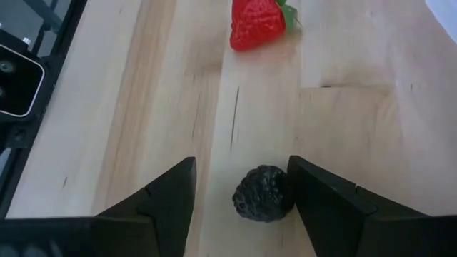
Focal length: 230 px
(1) Is the width of the dark berry @ column 263, row 193 shorter than 5.7 cm?
Solution: Yep
(2) Toward the strawberry @ column 258, row 23 in the image: is the dark berry @ column 263, row 193 moved up or down?
Solution: Up
